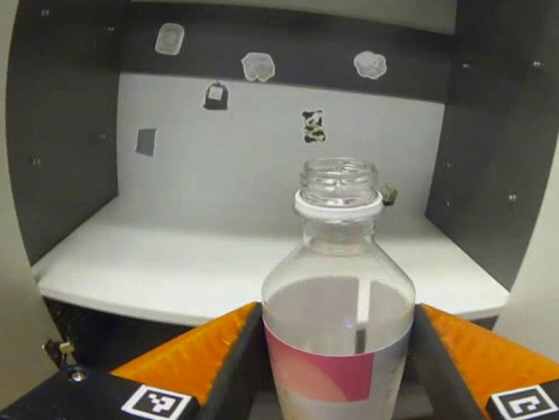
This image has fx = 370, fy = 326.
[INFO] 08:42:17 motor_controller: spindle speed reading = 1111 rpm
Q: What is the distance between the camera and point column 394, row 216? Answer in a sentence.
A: The range from the camera to point column 394, row 216 is 52.3 centimeters.
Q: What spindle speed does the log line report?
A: The log line reports a spindle speed of 1111 rpm.
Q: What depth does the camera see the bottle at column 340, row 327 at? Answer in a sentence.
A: Relative to the camera, the bottle at column 340, row 327 sits at a depth of 11.3 centimeters.
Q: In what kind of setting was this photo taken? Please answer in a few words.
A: Facing an open shelf compartment.
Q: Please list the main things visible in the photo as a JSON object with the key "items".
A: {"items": ["clear bottle", "orange and black gripper fingers", "black-and-white square markers", "white shelf surface", "dark side panels", "stickers or patches on the back wall"]}
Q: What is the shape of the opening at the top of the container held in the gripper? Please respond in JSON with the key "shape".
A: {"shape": "round"}
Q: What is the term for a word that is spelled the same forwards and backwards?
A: Such a word is called a palindrome.
